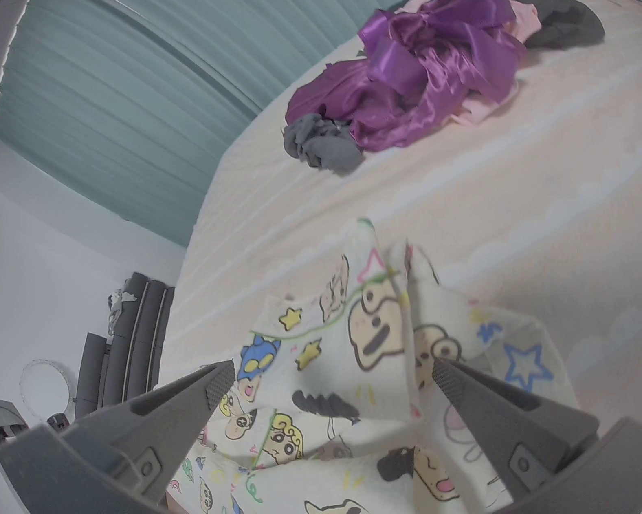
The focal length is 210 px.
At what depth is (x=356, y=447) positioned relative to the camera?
0.104 metres

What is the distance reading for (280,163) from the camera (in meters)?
0.388

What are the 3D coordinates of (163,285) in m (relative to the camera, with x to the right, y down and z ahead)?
(-1.484, 0.258, 1.706)

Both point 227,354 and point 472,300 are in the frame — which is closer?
point 472,300

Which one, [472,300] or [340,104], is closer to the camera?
[472,300]

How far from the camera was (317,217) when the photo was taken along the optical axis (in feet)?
0.760

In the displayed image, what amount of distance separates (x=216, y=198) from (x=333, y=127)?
55.0cm

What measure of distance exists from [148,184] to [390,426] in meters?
2.143

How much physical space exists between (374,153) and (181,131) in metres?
1.662

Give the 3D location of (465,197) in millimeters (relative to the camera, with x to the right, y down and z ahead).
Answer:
(104, -44, 130)

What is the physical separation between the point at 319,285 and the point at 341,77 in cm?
28.6

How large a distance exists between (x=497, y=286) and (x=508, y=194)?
66 mm

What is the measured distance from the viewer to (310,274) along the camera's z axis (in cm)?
20.1

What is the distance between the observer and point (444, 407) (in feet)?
0.288

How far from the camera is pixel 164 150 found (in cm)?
128.8

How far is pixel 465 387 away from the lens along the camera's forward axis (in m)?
0.060

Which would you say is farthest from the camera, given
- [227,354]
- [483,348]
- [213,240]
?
[213,240]

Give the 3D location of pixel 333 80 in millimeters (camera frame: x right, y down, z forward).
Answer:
(16, -258, 255)

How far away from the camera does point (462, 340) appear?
3.75 inches

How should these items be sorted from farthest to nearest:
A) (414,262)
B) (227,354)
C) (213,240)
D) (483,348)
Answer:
(213,240)
(227,354)
(414,262)
(483,348)

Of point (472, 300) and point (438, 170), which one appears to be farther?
point (438, 170)

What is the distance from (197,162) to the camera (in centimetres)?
143.7

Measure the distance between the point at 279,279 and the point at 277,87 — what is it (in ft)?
4.703
